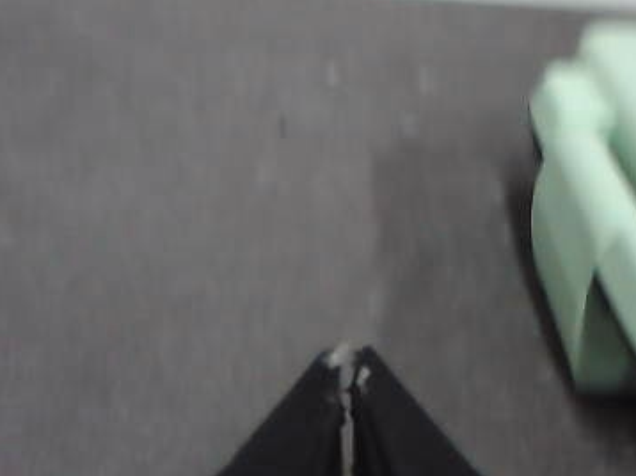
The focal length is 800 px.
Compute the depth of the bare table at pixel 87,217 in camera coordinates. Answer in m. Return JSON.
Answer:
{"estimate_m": 0.374}
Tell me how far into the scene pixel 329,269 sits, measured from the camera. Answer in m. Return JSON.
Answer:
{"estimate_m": 0.356}
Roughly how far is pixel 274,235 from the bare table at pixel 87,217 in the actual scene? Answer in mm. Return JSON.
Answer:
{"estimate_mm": 85}
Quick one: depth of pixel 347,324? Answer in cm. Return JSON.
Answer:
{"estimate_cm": 32.8}
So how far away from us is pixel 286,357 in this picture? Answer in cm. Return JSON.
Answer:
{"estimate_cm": 30.9}
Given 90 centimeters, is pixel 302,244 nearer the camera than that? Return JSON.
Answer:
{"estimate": true}
